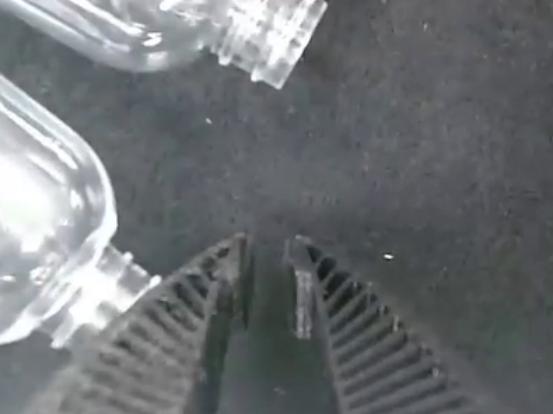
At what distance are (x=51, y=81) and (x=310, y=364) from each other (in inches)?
3.02

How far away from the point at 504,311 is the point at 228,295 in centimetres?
6.4

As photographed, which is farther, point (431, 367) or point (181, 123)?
point (181, 123)

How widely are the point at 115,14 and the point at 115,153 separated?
0.028m

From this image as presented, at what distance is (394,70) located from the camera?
0.133 m

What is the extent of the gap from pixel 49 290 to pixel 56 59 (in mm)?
45

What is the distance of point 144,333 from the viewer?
100 mm

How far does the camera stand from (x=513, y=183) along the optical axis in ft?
0.451

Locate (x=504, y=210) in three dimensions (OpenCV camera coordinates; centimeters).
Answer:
(5.0, 0.1, 13.7)

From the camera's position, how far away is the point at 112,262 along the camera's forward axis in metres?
0.125

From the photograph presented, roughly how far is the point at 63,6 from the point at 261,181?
0.050m

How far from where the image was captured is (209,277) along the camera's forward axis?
0.113 meters

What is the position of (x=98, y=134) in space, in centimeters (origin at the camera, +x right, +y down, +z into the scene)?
(-3.6, -1.5, 12.9)

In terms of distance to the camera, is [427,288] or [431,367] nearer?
[431,367]

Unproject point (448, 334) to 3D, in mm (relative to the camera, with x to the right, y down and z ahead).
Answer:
(37, 27, 137)

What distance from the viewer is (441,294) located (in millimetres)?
137

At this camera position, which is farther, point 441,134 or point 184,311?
point 441,134

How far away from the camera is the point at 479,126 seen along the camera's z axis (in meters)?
0.136

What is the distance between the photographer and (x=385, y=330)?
10.1 centimetres

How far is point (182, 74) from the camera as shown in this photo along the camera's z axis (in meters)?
0.130

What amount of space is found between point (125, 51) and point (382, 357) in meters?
0.073
